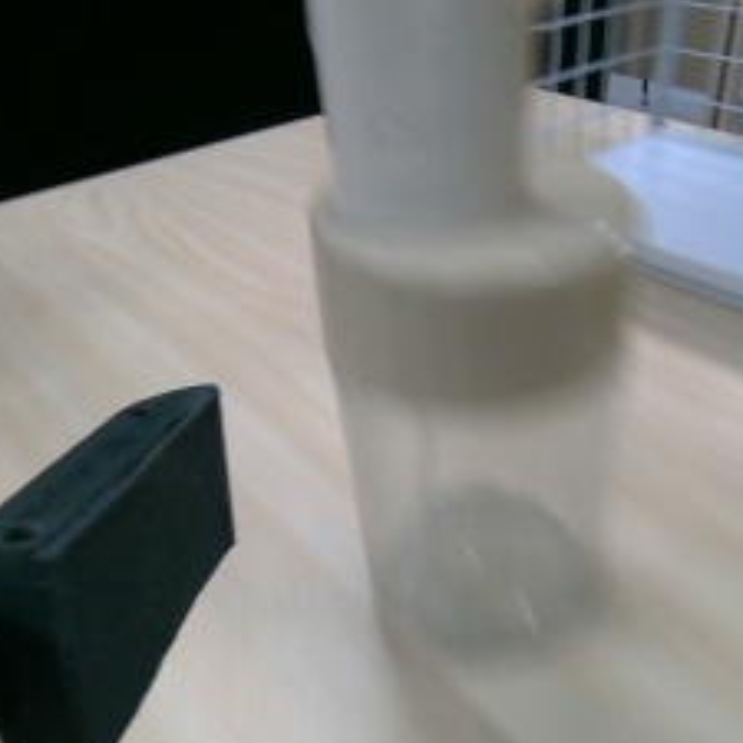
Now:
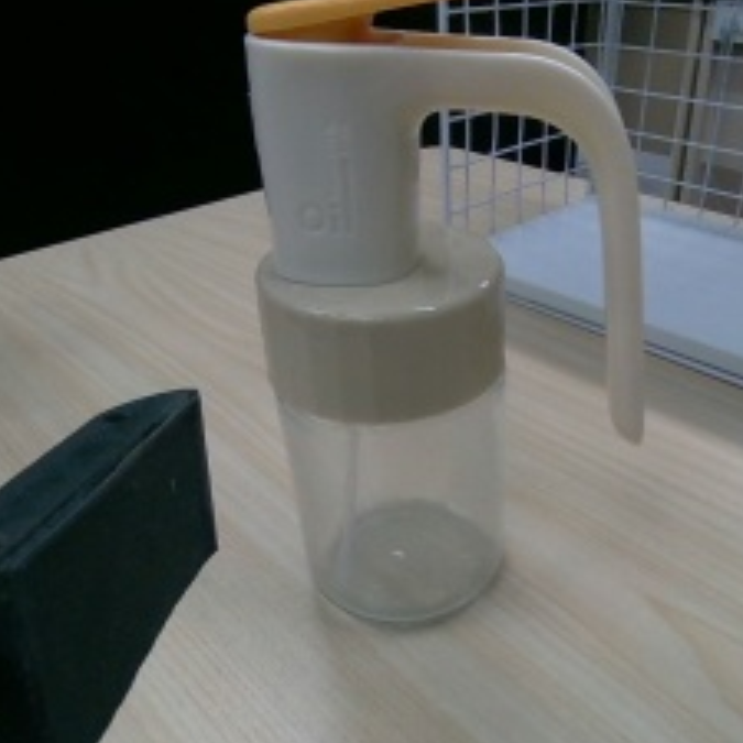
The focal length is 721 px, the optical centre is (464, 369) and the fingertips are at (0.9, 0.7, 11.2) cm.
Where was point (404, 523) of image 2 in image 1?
[485, 526]
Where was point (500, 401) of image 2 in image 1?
[604, 375]
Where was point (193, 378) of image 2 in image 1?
[220, 340]
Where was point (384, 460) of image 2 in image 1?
[464, 447]
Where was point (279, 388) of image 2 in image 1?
[336, 356]
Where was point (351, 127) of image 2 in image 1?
[446, 4]
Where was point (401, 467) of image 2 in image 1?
[484, 457]
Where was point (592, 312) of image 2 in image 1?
[675, 262]
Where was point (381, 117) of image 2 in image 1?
out of view
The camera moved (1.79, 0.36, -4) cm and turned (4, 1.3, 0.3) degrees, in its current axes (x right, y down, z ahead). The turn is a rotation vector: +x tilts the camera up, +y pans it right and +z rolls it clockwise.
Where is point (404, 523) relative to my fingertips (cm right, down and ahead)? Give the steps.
Match in image 1: (485, 526)
Lens distortion: small
Corrected for the turn = (485, 526) rotated by (-4, -1.3, -0.3) degrees = (470, 579)
Disparity in x = 470 − 404 = 66 px
Pixels from centre = 470 − 464 = 6 px
Depth = (focal length × move right − pixels from centre × move ahead) / disparity = (721 × 1.79 − 6 × (-4)) / 66 = (1290.59 − (-24)) / 66 = 1314.59 / 66 = 19.9 cm
Right of the camera = (x − centre x) × depth / focal length = (404 − 464) × 19.9 / 721 = -1.7 cm
Down from the camera = (y − centre y) × depth / focal length = (523 − 369) × 19.9 / 721 = 4.3 cm
From the fingertips = (right, down, depth) − fingertips = (-1.7, 4.3, 19.9) − (0.9, 0.7, 11.2) = (-2.6, 3.6, 8.7) cm
Would closing now pinch that exact spot? no
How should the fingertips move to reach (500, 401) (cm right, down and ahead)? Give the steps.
Match in image 1: (604, 375)
Lens distortion: small
Corrected for the turn = (604, 375) rotated by (-4, -1.3, -0.3) degrees = (588, 425)
Disparity in x = 588 − 500 = 88 px
Pixels from centre = 588 − 464 = 124 px
Depth = (focal length × move right − pixels from centre × move ahead) / disparity = (721 × 1.79 − 124 × (-4)) / 88 = (1290.59 − (-496)) / 88 = 1786.59 / 88 = 20.3 cm
Right of the camera = (x − centre x) × depth / focal length = (500 − 464) × 20.3 / 721 = 1.0 cm
Down from the camera = (y − centre y) × depth / focal length = (401 − 369) × 20.3 / 721 = 0.9 cm
From the fingertips = (right, down, depth) − fingertips = (1.0, 0.9, 20.3) − (0.9, 0.7, 11.2) = (0.1, 0.2, 9.1) cm
Would closing now pinch that exact spot? no
